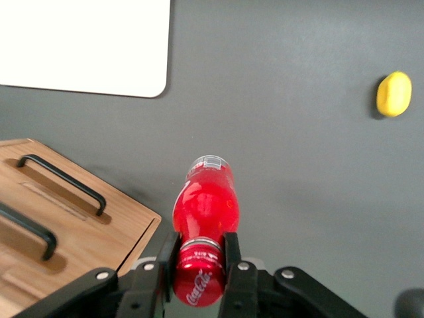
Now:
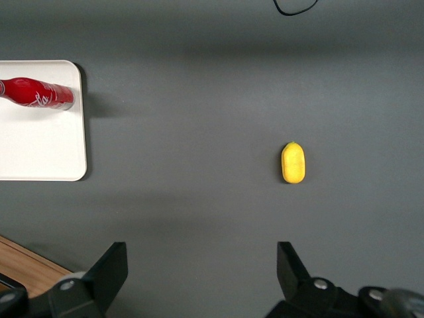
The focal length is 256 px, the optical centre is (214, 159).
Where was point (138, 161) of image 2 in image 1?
[223, 82]
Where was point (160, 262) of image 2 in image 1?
hidden
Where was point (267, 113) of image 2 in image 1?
[370, 40]
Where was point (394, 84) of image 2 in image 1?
out of view
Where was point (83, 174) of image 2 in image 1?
[161, 92]
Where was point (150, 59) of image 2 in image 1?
out of view
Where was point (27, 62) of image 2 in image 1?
out of view
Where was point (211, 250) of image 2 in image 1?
[288, 186]
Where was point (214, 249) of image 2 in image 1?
[291, 184]
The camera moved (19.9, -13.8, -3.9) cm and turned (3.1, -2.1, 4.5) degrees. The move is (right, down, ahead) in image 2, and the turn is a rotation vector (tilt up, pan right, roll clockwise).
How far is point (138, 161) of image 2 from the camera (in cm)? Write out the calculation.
In image 1: (223, 82)
Lens distortion: small
Corrected for the turn = (223, 82) rotated by (-3.1, 2.1, -4.5) degrees = (227, 96)
Shift in x = 227 − 138 = 89 px
Pixels from centre = 227 − 214 = 13 px
Depth = (focal length × move right − pixels from centre × move ahead) ÷ shift = (256 × 19.9 − 13 × (-3.9)) ÷ 89 = (5094.4 − (-50.7)) ÷ 89 = 5145.1 ÷ 89 = 57.8 cm
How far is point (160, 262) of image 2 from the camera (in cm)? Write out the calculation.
In image 1: hidden, so can't triangulate
Depth ≈ 60.9 cm
